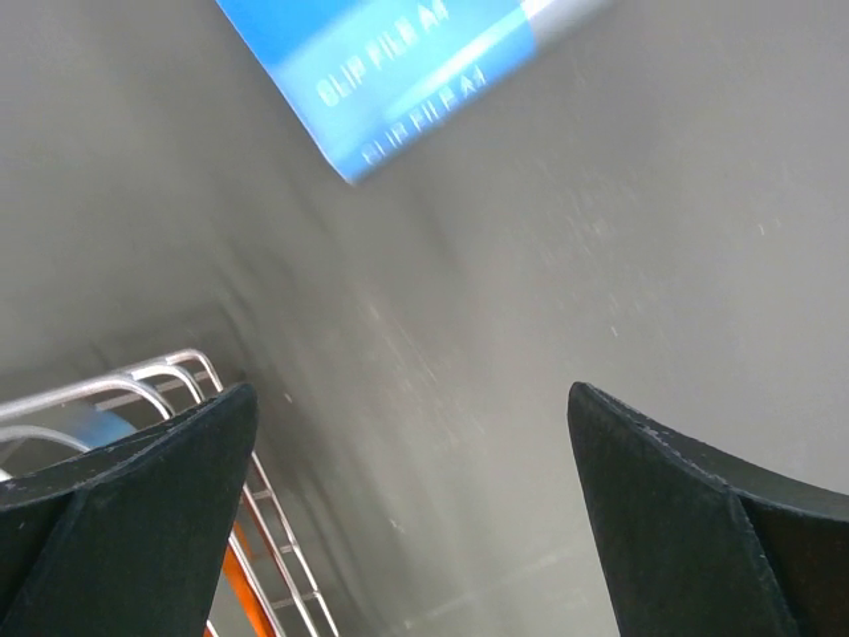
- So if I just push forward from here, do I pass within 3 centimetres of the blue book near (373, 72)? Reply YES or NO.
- NO
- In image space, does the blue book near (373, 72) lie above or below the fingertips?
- above
